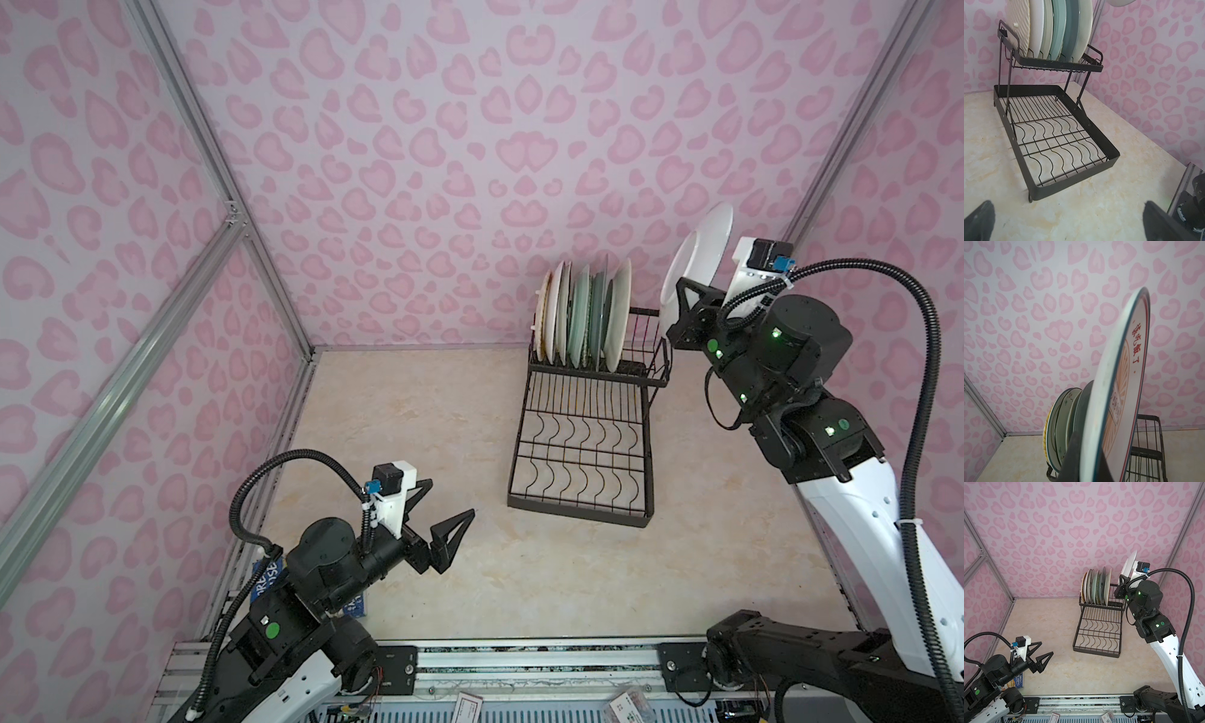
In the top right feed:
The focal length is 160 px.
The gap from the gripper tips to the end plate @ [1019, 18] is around 0.360 m.
